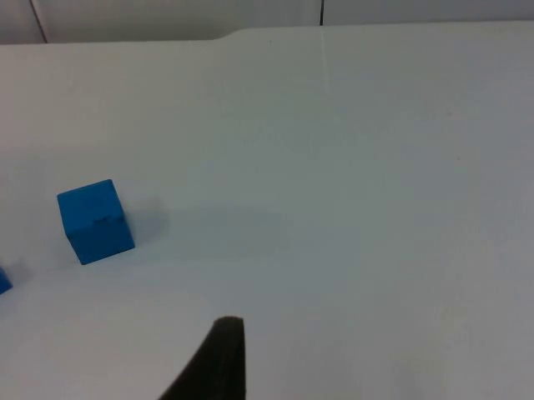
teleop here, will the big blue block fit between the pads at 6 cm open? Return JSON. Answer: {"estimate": true}
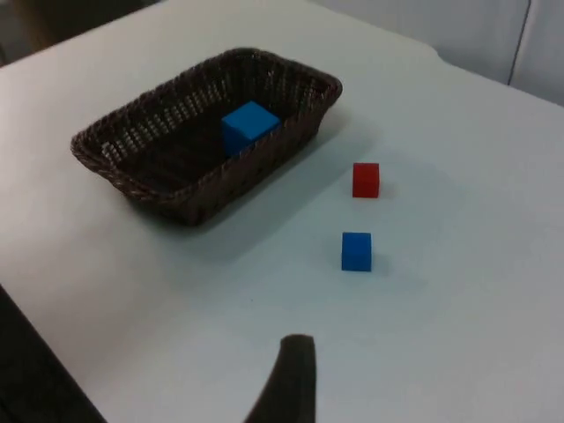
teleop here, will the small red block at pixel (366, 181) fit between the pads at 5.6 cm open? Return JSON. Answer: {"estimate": true}
